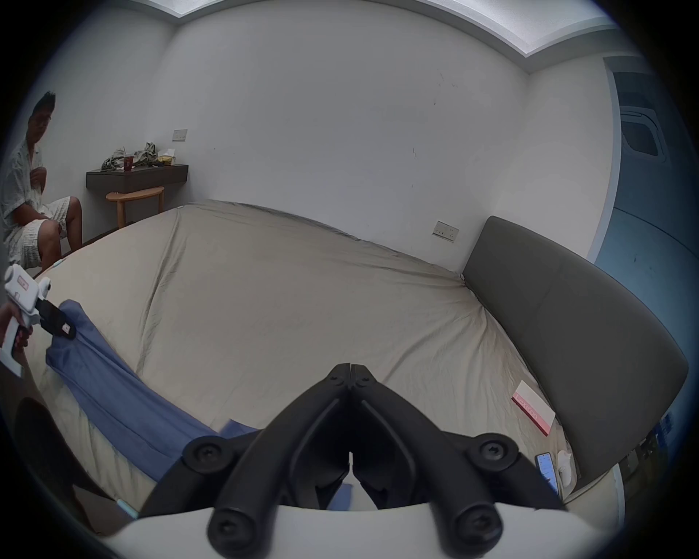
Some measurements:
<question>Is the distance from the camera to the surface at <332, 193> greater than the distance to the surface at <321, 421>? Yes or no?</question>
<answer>yes</answer>
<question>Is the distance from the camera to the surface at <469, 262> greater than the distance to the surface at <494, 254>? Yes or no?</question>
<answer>yes</answer>
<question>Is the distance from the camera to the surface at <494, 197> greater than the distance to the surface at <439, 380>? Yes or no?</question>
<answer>yes</answer>
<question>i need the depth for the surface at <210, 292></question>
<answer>Roughly 502 millimeters from the viewpoint.</answer>
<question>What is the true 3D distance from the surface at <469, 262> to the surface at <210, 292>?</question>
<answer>Approximately 1500 millimeters.</answer>
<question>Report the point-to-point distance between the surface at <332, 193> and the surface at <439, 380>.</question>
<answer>Best guess: 1179 millimeters.</answer>
